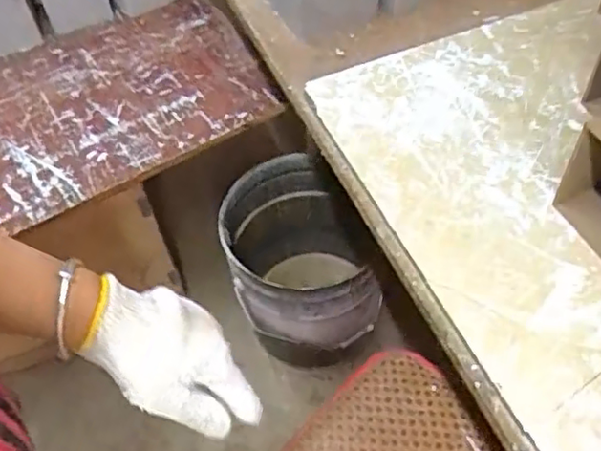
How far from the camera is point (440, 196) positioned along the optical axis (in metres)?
0.63

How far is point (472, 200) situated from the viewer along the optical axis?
2.053 ft

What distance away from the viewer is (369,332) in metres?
1.26

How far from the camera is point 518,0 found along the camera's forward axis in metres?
0.86

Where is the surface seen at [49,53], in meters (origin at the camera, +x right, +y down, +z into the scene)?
(-0.457, -0.312, 1.140)

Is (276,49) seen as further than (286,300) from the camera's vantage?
No

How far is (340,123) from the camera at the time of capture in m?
0.73

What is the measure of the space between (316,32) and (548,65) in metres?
0.30

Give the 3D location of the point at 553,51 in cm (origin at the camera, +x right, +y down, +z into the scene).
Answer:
(31.2, -21.5, 77.4)

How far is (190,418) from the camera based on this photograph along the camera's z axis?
44.3 cm

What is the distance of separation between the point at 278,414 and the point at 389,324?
291 millimetres

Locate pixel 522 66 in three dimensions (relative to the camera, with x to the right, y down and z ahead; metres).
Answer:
(0.265, -0.190, 0.751)

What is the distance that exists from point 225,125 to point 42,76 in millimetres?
369

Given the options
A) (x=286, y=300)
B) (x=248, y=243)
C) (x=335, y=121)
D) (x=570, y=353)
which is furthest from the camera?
(x=248, y=243)

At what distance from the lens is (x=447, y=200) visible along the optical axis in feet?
2.04

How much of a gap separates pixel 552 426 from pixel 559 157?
0.986ft

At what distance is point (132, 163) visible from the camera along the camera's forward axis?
95.2cm

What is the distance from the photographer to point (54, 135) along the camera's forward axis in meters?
1.00

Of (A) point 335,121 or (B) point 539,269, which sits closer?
(B) point 539,269

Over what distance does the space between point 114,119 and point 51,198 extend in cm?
17.9

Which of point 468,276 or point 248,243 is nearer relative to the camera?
point 468,276

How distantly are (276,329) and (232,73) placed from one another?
1.506 feet

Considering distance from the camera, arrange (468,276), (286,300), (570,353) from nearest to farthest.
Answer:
(570,353)
(468,276)
(286,300)
